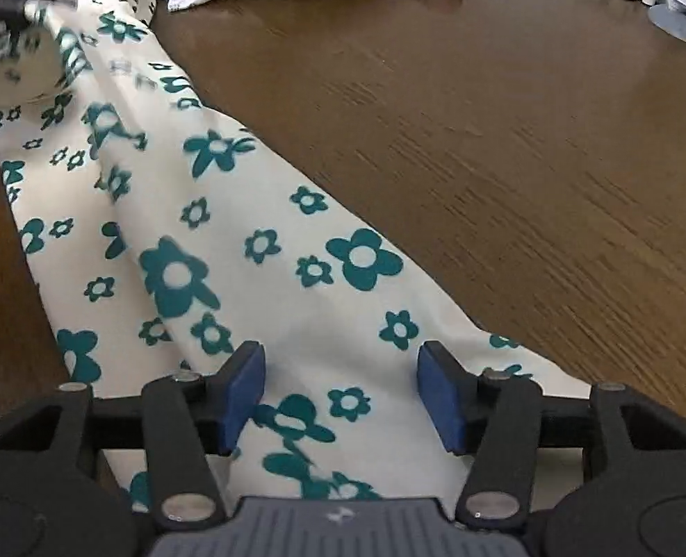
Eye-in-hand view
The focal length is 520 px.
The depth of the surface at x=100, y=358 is 0.177 m.
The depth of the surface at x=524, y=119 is 0.267 m.
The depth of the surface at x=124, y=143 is 0.208 m.
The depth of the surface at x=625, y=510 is 0.053 m.
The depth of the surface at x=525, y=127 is 0.262 m.
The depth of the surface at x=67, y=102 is 0.278 m.
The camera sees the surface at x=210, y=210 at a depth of 0.190 m.
